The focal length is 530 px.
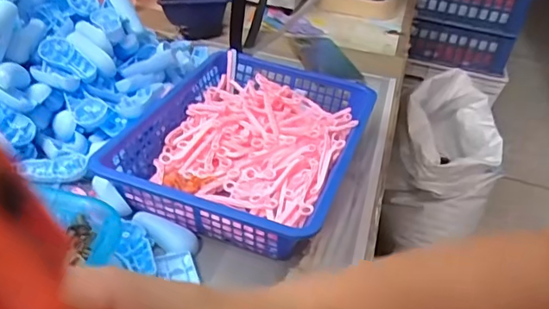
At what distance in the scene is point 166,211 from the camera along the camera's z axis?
1.595 feet

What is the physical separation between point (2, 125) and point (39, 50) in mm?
95

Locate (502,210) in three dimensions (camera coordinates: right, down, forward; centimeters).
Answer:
(74.9, 18.3, 174.5)

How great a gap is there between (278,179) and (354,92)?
167 mm

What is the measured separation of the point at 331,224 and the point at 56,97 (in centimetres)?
32.5

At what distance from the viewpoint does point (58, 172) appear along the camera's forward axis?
0.53 m

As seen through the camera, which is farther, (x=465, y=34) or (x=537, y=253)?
(x=465, y=34)

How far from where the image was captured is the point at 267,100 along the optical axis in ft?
1.98

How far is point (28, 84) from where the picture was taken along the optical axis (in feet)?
1.88

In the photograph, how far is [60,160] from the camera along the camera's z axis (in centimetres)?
53.6

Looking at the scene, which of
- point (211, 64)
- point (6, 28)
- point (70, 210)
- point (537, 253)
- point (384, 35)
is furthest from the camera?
point (384, 35)

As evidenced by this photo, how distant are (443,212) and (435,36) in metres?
0.53

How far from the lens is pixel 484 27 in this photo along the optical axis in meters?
1.48

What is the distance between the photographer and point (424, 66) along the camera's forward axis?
1.58 m

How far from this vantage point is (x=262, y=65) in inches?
26.63

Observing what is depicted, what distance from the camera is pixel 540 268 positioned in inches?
11.52

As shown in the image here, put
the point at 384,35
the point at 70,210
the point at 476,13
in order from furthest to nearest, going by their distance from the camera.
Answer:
the point at 476,13 → the point at 384,35 → the point at 70,210

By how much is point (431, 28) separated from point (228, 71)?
1009 millimetres

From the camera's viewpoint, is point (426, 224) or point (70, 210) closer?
point (70, 210)

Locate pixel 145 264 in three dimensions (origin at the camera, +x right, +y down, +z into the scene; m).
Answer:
(-0.109, 0.093, 0.450)

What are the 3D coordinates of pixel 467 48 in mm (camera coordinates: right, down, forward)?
(557, -305, 1536)

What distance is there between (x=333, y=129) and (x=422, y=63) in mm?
1083

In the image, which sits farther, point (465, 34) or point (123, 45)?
point (465, 34)
